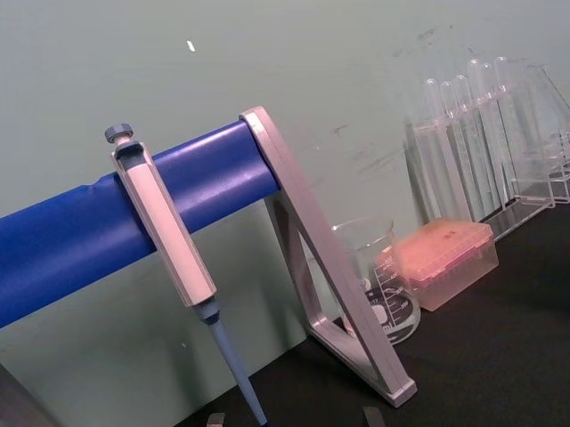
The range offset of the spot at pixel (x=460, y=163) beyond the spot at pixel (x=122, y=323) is 7.7 inches.
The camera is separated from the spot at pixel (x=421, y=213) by 23.3 inches.
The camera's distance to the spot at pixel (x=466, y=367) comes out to 14.2 inches.
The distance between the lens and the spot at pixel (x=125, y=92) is 15.4 inches.
